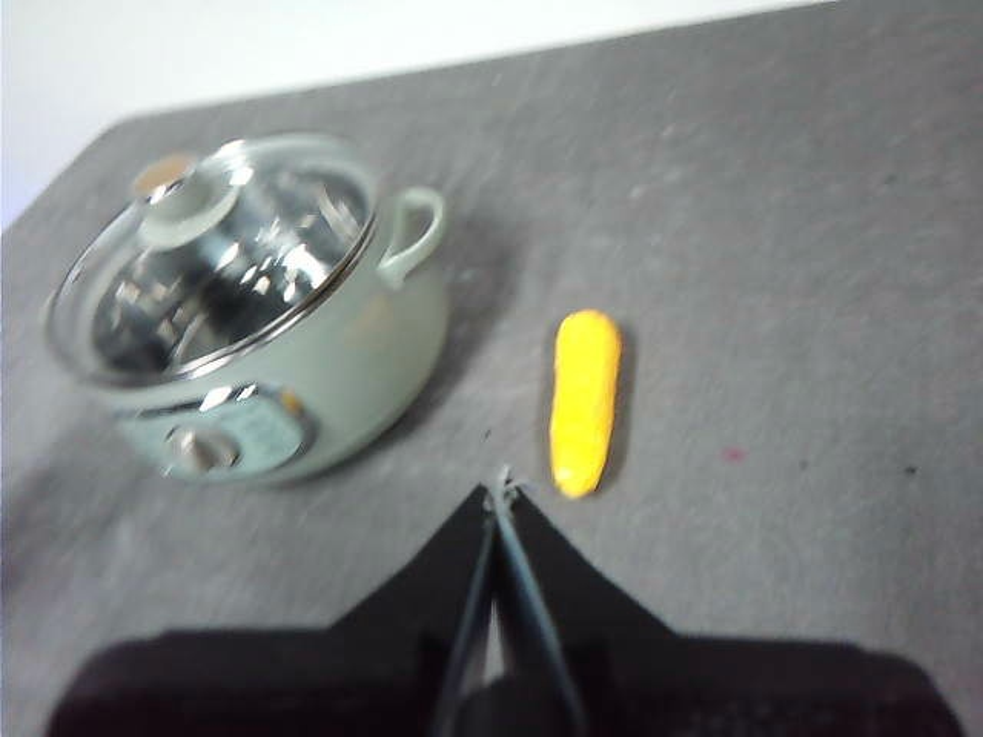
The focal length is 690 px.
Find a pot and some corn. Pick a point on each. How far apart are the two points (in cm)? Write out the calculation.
Pot: at (277, 369), depth ≈ 39.6 cm
Corn: at (585, 401), depth ≈ 42.1 cm
Gap in the image plane ≈ 18.0 cm
Depth gap = 42.1 − 39.6 = 2.5 cm
Straight-line distance = √(gap in the image plane² + depth gap²) = √(18.0² + 2.5²) = 18.2 cm
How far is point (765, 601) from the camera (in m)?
0.352
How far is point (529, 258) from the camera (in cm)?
56.4
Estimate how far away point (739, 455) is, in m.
0.406
